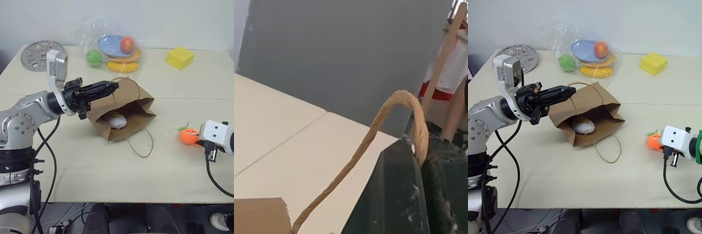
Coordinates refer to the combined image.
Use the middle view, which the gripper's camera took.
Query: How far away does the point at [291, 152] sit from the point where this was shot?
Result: 57 cm
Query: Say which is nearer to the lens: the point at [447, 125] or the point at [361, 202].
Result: the point at [361, 202]
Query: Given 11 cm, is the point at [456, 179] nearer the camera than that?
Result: yes
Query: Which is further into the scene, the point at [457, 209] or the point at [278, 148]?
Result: the point at [278, 148]
